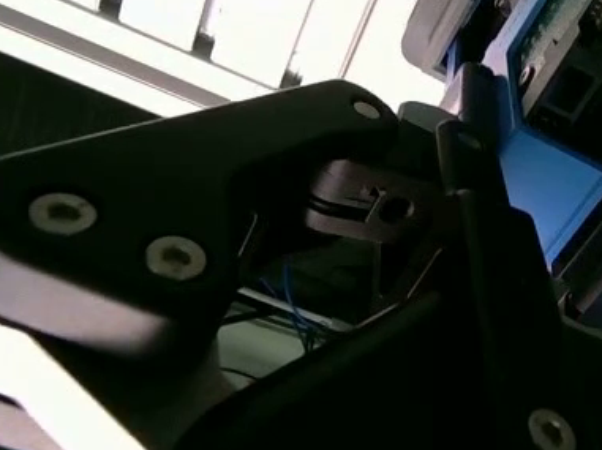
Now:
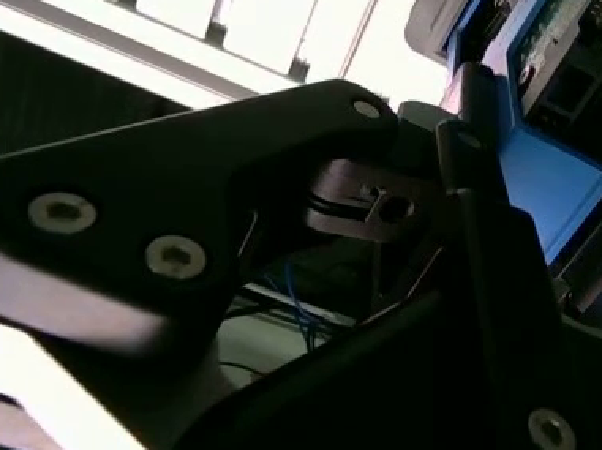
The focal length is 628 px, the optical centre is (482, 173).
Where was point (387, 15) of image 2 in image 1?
[384, 22]
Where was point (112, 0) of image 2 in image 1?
[94, 11]
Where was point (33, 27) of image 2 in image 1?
[11, 39]
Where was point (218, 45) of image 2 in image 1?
[206, 57]
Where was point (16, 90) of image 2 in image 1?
[11, 94]
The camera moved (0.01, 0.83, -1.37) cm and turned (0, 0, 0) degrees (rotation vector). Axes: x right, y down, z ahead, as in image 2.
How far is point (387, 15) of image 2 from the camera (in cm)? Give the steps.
Same point in image 1: (384, 22)
Lens distortion: small
Corrected for the turn = (384, 22) rotated by (0, 0, 0) degrees = (384, 22)
Disparity in y = 22 - 15 = 7 px, too small to triangulate
Estimated depth ≈ 28.1 cm
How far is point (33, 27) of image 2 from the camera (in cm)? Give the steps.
Same point in image 1: (11, 39)
Lens distortion: too large to triangulate
Estimated depth ≈ 28.1 cm
